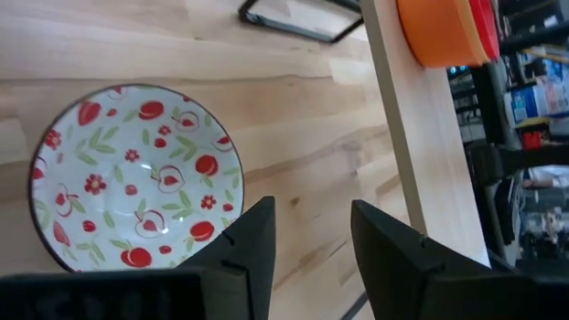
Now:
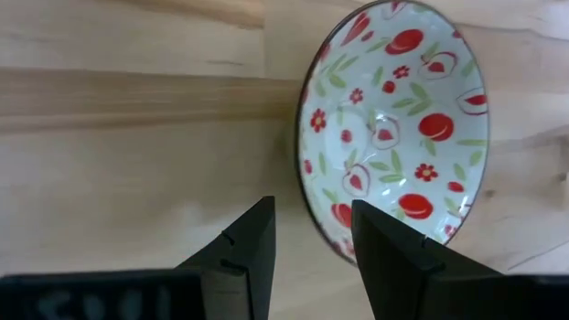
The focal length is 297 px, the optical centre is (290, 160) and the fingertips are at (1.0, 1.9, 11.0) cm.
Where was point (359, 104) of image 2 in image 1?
[137, 161]
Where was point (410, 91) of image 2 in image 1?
[178, 143]
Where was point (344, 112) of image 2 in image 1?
[123, 171]
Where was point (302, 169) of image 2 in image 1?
[57, 238]
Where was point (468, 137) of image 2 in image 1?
[228, 168]
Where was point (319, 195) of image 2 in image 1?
[106, 247]
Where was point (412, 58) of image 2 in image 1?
[165, 119]
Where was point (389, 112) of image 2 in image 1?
[168, 161]
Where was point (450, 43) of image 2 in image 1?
[185, 105]
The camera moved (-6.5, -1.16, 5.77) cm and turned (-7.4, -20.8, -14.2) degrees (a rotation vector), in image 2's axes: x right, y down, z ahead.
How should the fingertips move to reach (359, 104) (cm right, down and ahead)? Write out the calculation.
Same point in image 1: (137, 161)
Lens distortion: small
With the camera's turn undone = (137, 161) rotated by (7.4, 20.8, 14.2) degrees = (263, 103)
Disparity in x = 263 - 359 = -96 px
Pixels from centre = 263 - 290 = -27 px
Depth = (focal length * move right - pixels from centre * move ahead) / disparity = (297 * (-6.5) - (-27) * 5.77) / (-96) = (-1930.5 - (-155.79)) / (-96) = -1774.71 / (-96) = 18.5 cm
Right of the camera = (x - centre x) * depth / focal length = (359 - 290) * 18.5 / 297 = 4.3 cm
Down from the camera = (y - centre y) * depth / focal length = (104 - 160) * 18.5 / 297 = -3.5 cm
Offset = (right, down, depth) - fingertips = (4.3, -3.5, 18.5) - (1.0, 1.9, 11.0) = (3.3, -5.4, 7.5) cm
Between the fingers? no
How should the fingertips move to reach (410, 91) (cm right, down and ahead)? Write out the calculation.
Same point in image 1: (178, 143)
Lens distortion: small
With the camera's turn undone = (178, 143) rotated by (7.4, 20.8, 14.2) degrees = (301, 93)
Disparity in x = 301 - 410 = -109 px
Pixels from centre = 301 - 290 = 11 px
Depth = (focal length * move right - pixels from centre * move ahead) / disparity = (297 * (-6.5) - 11 * 5.77) / (-109) = (-1930.5 - 63.47) / (-109) = -1993.97 / (-109) = 18.3 cm
Right of the camera = (x - centre x) * depth / focal length = (410 - 290) * 18.3 / 297 = 7.4 cm
Down from the camera = (y - centre y) * depth / focal length = (91 - 160) * 18.3 / 297 = -4.3 cm
Offset = (right, down, depth) - fingertips = (7.4, -4.3, 18.3) - (1.0, 1.9, 11.0) = (6.4, -6.2, 7.3) cm
Between the fingers? no
